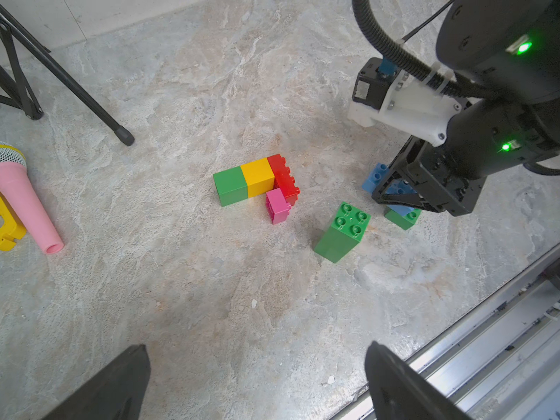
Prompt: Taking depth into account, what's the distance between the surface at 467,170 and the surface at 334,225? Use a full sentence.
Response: The vector from the surface at 467,170 to the surface at 334,225 has a length of 4.7 inches.

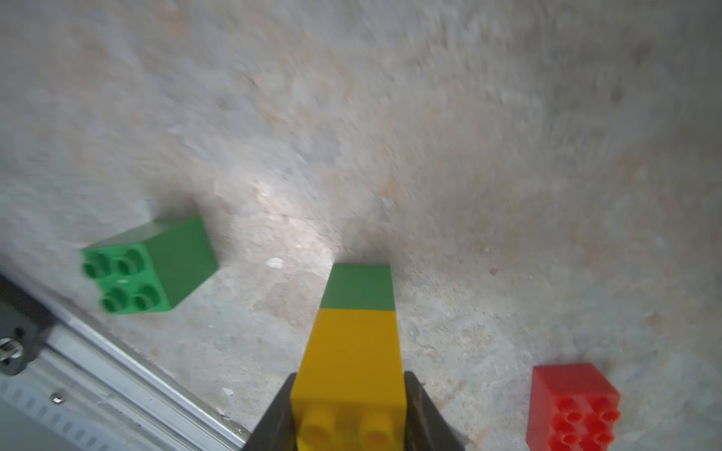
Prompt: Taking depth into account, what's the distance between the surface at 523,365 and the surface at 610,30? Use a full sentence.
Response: The vector from the surface at 523,365 to the surface at 610,30 has a length of 6.1 inches.

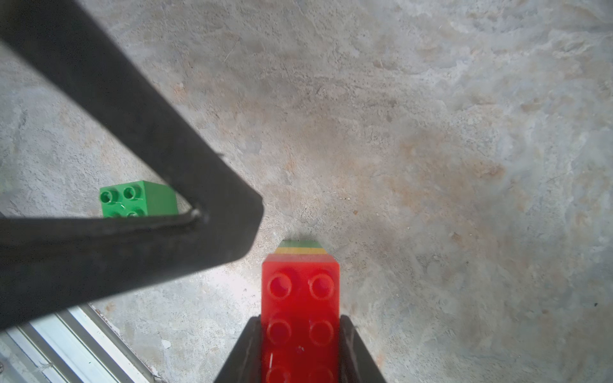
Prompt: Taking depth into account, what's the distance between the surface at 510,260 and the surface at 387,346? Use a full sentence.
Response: The vector from the surface at 510,260 to the surface at 387,346 has a length of 5.0 inches.

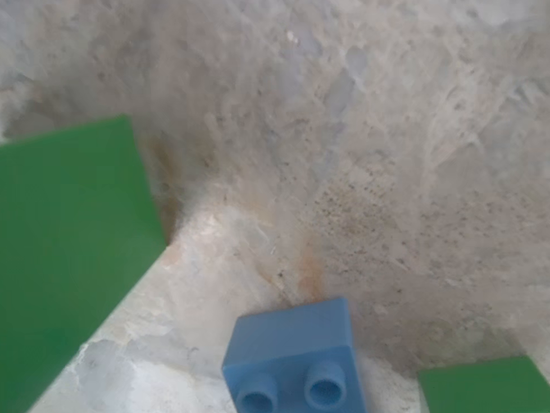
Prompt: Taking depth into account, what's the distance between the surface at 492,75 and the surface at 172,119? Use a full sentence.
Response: The vector from the surface at 492,75 to the surface at 172,119 has a length of 2.8 inches.

